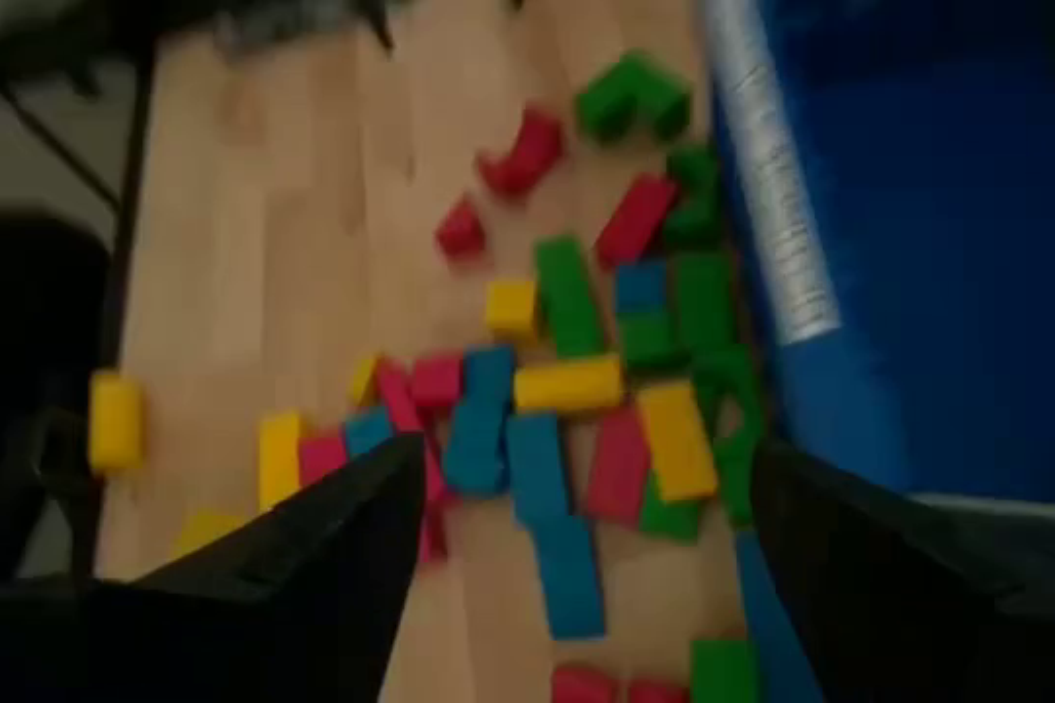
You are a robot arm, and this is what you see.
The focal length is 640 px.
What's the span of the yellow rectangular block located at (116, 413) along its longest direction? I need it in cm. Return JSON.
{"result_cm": 6.8}
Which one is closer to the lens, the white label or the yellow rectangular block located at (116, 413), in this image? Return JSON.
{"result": "white label"}
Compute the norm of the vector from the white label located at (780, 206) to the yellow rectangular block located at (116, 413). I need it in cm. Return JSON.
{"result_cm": 43.6}
